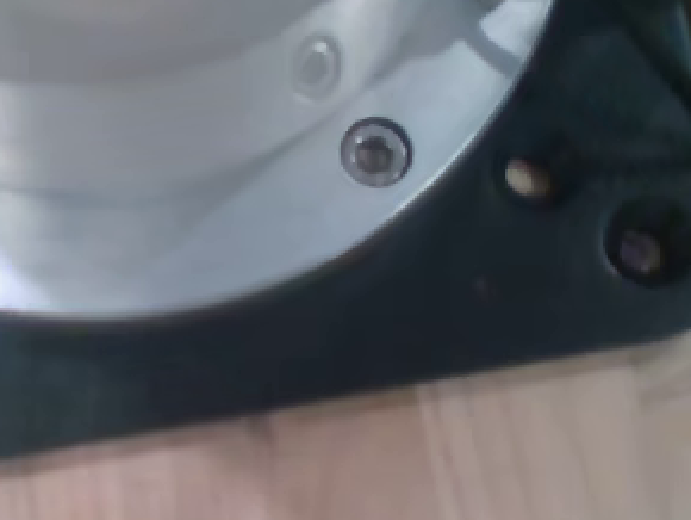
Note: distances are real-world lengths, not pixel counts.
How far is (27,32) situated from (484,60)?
68mm

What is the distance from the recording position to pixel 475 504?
0.606ft

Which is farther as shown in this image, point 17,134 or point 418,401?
point 418,401

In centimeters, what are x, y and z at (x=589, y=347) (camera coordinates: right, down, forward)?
(3.1, 1.1, 18.5)

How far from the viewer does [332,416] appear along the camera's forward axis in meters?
0.185

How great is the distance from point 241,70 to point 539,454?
0.066m

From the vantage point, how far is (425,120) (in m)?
0.178

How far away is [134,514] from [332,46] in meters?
0.063

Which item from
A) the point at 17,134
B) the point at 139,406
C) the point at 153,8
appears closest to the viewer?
the point at 153,8

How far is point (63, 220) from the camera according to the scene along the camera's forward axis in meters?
0.171

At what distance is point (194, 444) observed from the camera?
18.2 centimetres

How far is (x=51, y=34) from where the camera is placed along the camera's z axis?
132 millimetres

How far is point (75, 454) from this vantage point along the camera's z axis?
0.180 metres

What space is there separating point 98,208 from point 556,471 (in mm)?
67

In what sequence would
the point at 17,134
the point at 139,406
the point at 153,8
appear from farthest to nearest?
the point at 139,406
the point at 17,134
the point at 153,8

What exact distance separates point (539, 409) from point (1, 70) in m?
0.084

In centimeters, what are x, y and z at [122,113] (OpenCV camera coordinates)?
(-2.4, -1.6, 15.4)

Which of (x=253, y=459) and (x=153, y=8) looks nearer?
(x=153, y=8)

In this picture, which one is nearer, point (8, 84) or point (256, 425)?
point (8, 84)

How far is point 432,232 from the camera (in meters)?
0.186

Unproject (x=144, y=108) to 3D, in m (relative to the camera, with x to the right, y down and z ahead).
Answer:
(-0.021, -0.016, 0.154)

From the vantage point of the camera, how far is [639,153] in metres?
0.191

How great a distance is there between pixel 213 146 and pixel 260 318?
25 mm
